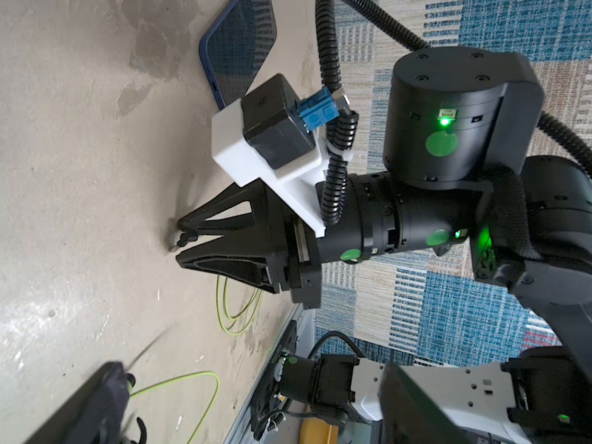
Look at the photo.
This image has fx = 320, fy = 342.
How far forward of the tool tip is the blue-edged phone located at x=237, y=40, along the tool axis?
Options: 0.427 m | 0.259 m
0.259 m
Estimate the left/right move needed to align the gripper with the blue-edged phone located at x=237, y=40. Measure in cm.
Left by 2.0 cm
